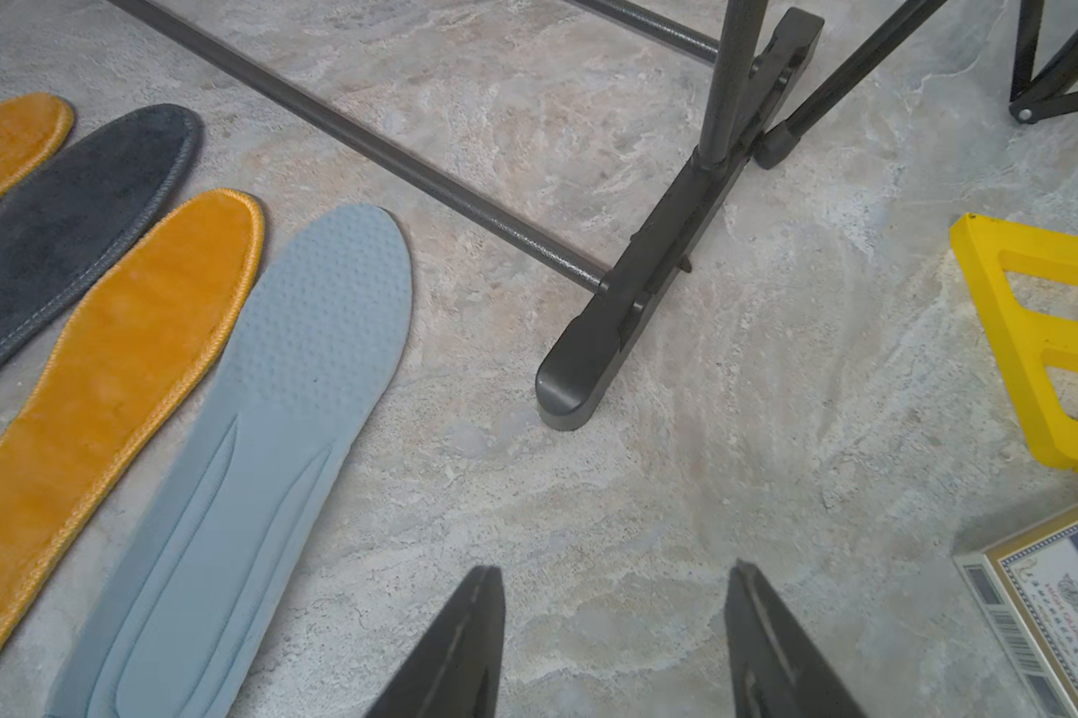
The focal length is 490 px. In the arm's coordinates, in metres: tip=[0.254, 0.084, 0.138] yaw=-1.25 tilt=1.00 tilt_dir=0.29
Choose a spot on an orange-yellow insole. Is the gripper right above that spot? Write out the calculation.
Orange-yellow insole: pixel (141, 339)
Going straight down, the gripper lands at: (596, 602)
Offset right in the picture: about -0.229 m
Offset up in the picture: about 0.104 m
Picture right, in the arm's axes = (cos(yaw), sin(yaw)) = (cos(-1.25), sin(-1.25)) = (0.315, -0.949)
Picture up, in the arm's axes = (-sin(yaw), cos(yaw)) = (0.949, 0.315)
Move = offset right * picture right + offset up * picture up = -0.229 * (0.315, -0.949) + 0.104 * (0.949, 0.315) = (0.027, 0.250) m
New position = tip + move = (0.254, 0.084) + (0.027, 0.250) = (0.281, 0.334) m
Length of the move = sqrt(0.027^2 + 0.250^2) = 0.251 m
Lined up (within 0.02 m)? 0.251 >= 0.02, so no
